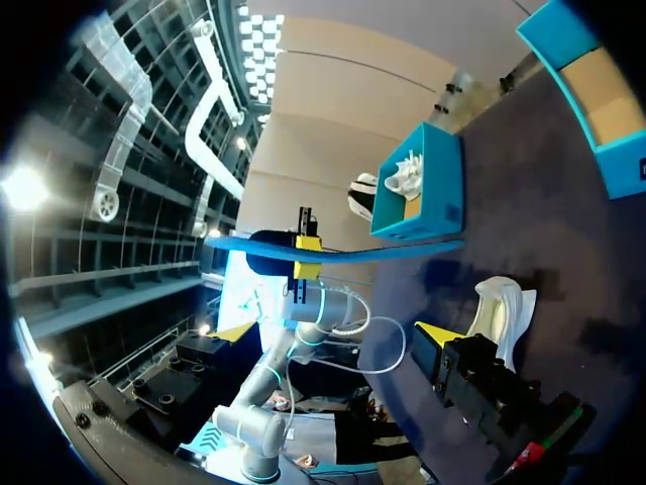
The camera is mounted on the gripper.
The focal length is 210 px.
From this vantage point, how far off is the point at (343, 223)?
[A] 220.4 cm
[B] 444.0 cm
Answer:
[A] 220.4 cm
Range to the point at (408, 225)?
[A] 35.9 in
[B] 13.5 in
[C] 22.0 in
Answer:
[C] 22.0 in
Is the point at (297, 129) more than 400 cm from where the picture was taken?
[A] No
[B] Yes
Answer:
[A] No
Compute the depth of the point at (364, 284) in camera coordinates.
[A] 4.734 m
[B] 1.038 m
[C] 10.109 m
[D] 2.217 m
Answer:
[D] 2.217 m
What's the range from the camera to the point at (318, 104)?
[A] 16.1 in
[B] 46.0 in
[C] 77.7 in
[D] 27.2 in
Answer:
[C] 77.7 in
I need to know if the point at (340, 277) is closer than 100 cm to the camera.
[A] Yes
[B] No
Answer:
[B] No
